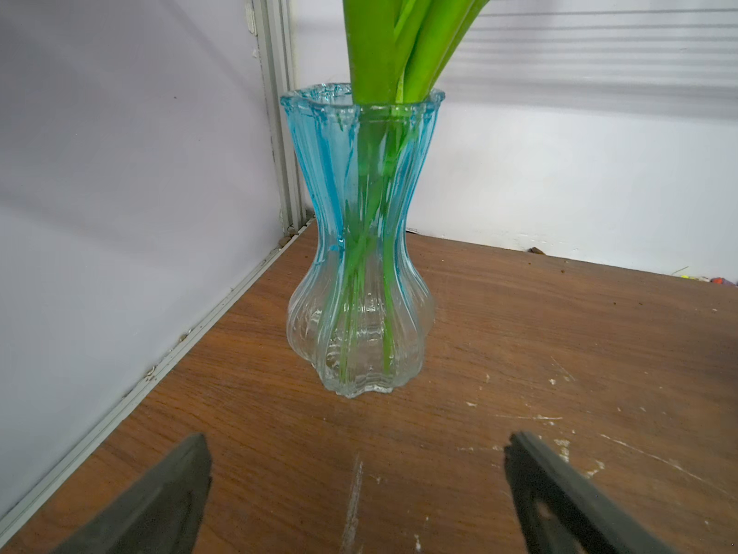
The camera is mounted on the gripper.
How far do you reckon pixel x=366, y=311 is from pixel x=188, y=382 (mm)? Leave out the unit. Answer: 168
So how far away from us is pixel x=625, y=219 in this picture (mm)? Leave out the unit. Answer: 417
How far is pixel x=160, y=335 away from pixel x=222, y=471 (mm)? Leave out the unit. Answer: 176
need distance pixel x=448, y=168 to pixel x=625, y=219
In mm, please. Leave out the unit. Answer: 233
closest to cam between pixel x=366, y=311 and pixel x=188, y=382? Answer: pixel x=366, y=311
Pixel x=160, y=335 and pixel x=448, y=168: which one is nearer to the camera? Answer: pixel x=160, y=335
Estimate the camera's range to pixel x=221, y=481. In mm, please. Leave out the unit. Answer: 198
